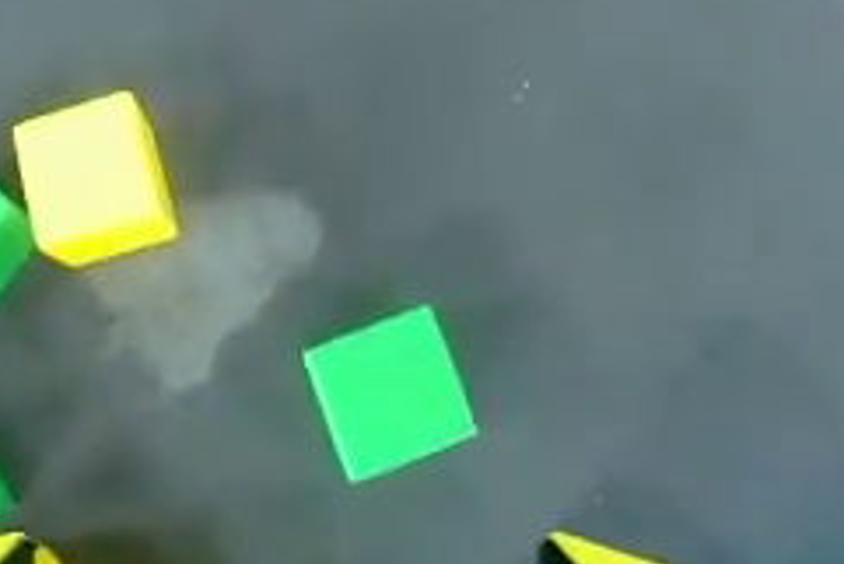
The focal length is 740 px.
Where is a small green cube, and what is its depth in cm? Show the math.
Position in the image: (386, 383)
Endpoints: (365, 327), (416, 461)
Apparent size = √((416 - 365)² + (461 - 327)²) = 143 px
Real size ≈ 3.0 cm
Distance from the camera = focal length · real size / apparent size = 740 · 3.0 / 143 = 15.5 cm
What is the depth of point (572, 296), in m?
0.183
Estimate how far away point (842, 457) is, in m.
0.177
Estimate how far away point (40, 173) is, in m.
0.157
